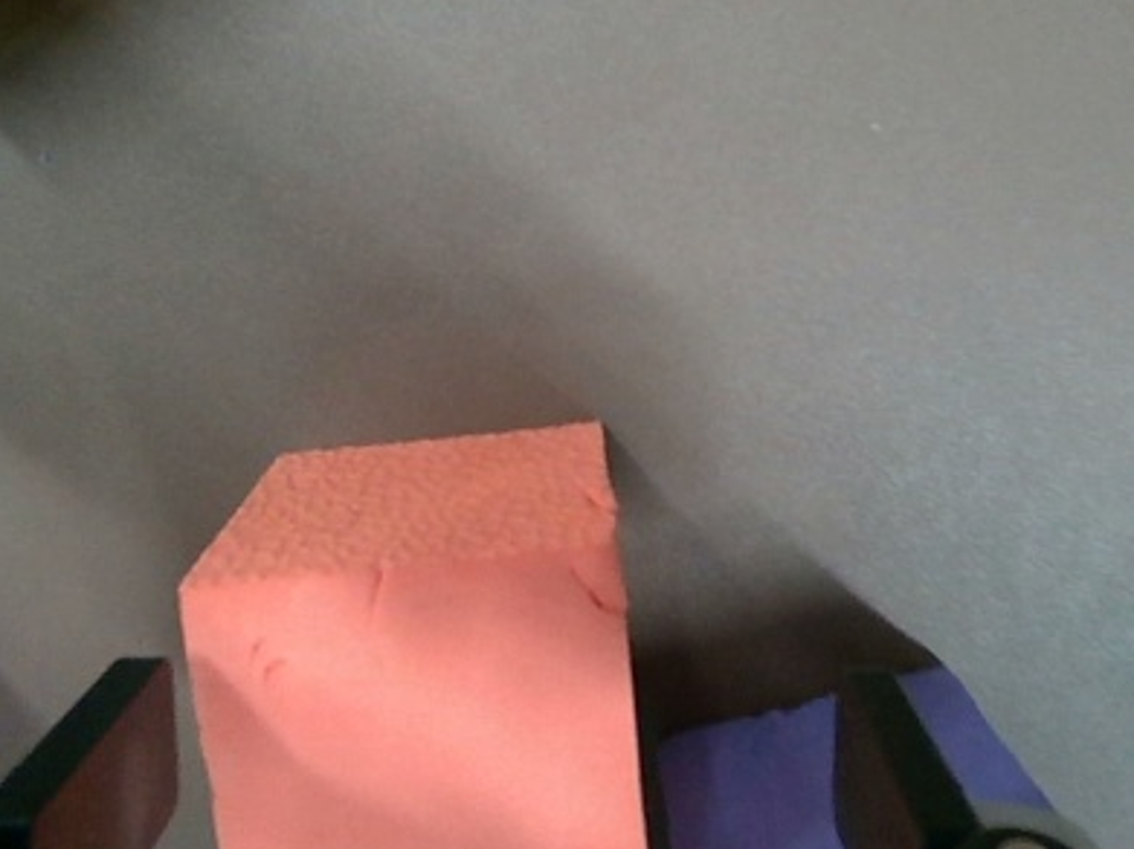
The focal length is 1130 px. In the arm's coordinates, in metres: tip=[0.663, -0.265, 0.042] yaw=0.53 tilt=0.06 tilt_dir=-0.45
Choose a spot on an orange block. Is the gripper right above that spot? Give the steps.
Orange block: at (416, 711)
Spot straight below the gripper: (506, 726)
Gap right in the picture ≈ -0.011 m
Gap up in the picture ≈ 0.009 m
Picture right, in the arm's axes = (cos(yaw), sin(yaw)) = (cos(0.53), sin(0.53)) = (0.863, 0.506)
Picture up, in the arm's axes = (-sin(yaw), cos(yaw)) = (-0.506, 0.863)
Move = gap right × picture right + gap up × picture up = -0.011 × (0.863, 0.506) + 0.009 × (-0.506, 0.863) = (-0.014, 0.002) m
New position = tip + move = (0.663, -0.265) + (-0.014, 0.002) = (0.649, -0.263) m
Distance to move = √((-0.014)² + 0.002²) = 0.014 m
Lined up (within 0.02 m)? 0.014 < 0.02, so yes
